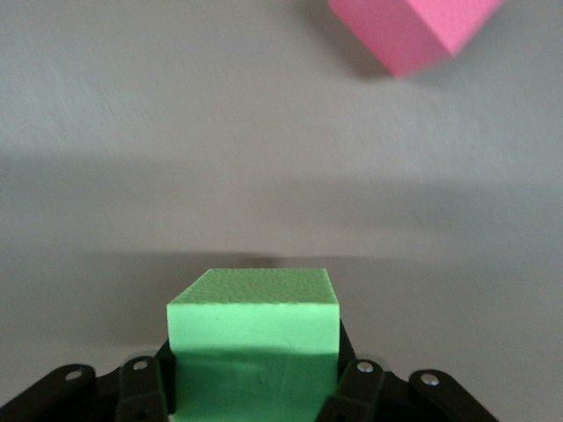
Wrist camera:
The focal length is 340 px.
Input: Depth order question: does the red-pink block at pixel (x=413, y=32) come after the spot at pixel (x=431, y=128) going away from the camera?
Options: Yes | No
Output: No
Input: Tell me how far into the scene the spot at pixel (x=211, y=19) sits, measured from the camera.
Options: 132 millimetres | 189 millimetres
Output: 189 millimetres
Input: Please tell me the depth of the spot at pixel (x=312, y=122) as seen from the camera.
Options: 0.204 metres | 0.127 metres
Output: 0.204 metres
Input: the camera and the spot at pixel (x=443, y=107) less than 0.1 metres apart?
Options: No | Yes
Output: No
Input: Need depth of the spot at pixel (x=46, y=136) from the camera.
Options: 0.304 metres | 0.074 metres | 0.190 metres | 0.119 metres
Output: 0.190 metres
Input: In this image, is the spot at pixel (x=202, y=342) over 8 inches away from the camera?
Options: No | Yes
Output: No
